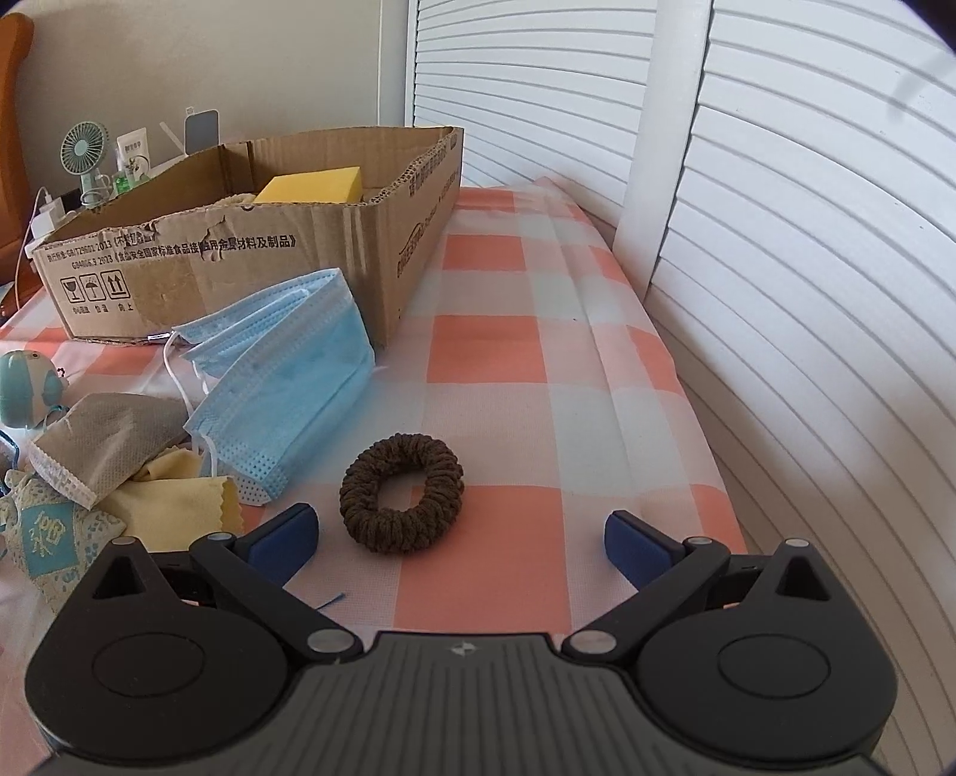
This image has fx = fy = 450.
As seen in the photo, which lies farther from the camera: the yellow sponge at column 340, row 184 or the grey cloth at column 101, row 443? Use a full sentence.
Of the pair the yellow sponge at column 340, row 184 and the grey cloth at column 101, row 443, the one farther out is the yellow sponge.
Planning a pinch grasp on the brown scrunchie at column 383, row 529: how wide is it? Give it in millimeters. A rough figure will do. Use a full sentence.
The real width of the brown scrunchie at column 383, row 529 is roughly 41 mm.
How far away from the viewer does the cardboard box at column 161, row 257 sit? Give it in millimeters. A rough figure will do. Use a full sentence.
By my estimate, the cardboard box at column 161, row 257 is 178 mm from the camera.
